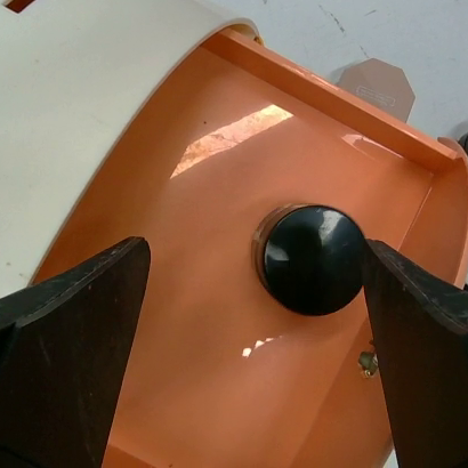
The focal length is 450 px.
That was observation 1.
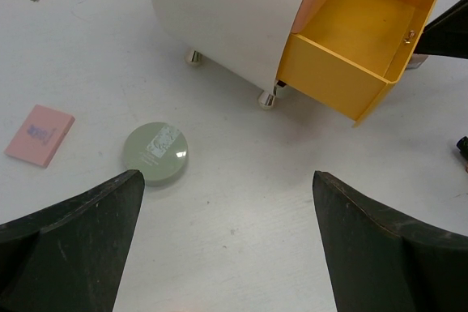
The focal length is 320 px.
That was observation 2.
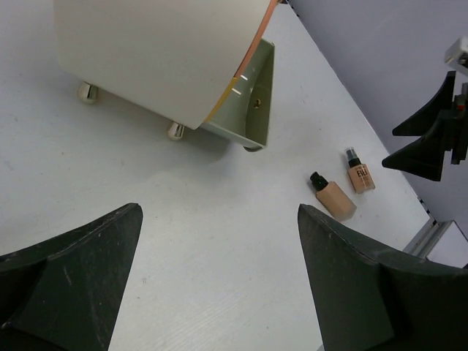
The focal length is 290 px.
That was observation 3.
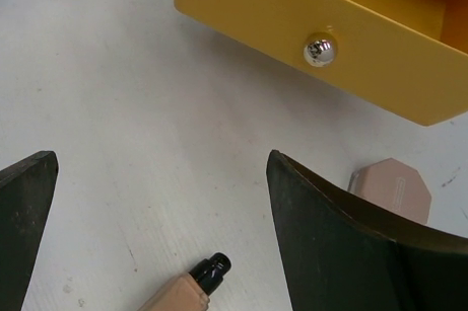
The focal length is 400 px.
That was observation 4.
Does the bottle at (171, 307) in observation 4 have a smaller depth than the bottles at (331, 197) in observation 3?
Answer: Yes.
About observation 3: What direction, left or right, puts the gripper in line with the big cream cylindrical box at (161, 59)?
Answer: Left.
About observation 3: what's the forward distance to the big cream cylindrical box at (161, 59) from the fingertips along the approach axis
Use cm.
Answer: Approx. 16 cm.
